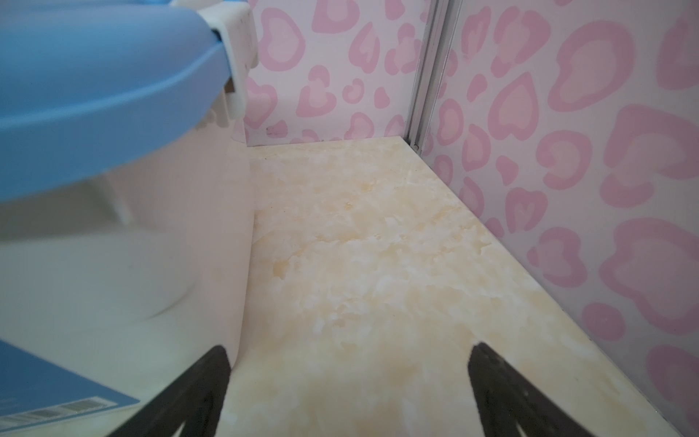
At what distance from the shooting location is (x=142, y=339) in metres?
0.104

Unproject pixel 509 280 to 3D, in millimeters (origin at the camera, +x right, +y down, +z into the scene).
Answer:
(160, 57, 241)

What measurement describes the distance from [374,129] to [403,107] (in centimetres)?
6.7

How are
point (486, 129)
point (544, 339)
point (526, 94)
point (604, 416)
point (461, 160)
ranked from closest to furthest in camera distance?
point (604, 416), point (544, 339), point (526, 94), point (486, 129), point (461, 160)

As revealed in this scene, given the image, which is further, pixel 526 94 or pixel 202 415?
pixel 526 94

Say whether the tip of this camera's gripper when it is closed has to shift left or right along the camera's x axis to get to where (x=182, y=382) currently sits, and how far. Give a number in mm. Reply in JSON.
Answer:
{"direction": "left", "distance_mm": 48}

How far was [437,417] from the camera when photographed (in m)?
0.159

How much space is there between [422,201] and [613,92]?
0.637ft

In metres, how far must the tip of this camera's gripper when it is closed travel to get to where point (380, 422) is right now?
0.096

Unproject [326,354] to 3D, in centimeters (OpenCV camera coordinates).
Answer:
(-1.5, 9.4, 18.2)

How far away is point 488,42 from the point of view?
331 millimetres

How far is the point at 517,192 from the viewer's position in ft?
1.047

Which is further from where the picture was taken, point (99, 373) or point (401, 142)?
point (401, 142)

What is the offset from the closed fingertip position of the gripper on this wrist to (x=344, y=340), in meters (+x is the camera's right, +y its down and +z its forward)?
(-0.001, 0.038, 0.096)

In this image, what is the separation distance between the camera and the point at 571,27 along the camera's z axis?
244mm

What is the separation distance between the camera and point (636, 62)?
20.5 cm

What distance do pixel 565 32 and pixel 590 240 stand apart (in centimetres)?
20.0

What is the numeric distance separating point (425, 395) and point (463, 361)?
0.040 metres

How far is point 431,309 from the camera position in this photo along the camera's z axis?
0.701 feet

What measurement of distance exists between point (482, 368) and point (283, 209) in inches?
9.72

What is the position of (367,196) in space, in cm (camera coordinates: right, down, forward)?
(2.6, -2.7, 32.0)

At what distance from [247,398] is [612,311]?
336 mm

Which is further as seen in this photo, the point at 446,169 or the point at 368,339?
the point at 446,169

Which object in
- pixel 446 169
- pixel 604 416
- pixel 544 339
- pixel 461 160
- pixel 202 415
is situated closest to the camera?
pixel 202 415

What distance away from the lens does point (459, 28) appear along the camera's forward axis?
1.225ft

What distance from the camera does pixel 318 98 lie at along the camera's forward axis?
0.417 metres

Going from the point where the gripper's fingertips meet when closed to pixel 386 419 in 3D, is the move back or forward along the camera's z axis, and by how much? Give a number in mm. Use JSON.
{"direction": "forward", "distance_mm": 62}
